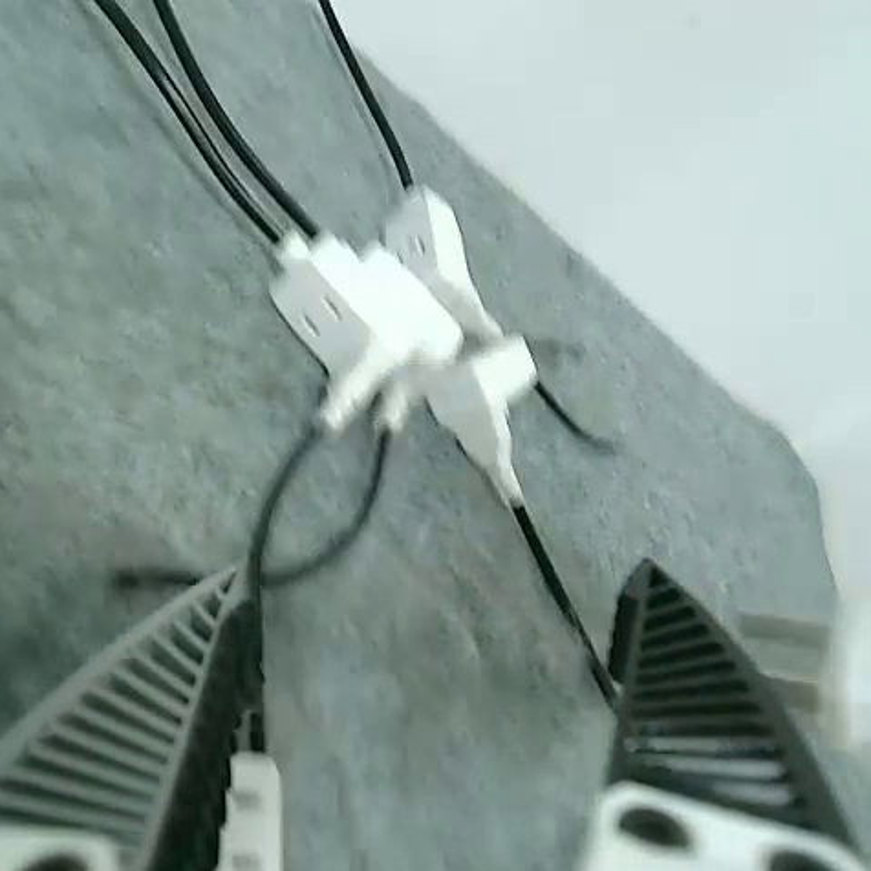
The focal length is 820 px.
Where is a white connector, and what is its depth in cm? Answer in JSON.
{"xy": [368, 319], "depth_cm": 28.0}
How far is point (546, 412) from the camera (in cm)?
41.9
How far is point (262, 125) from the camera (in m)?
0.334
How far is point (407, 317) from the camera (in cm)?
30.1
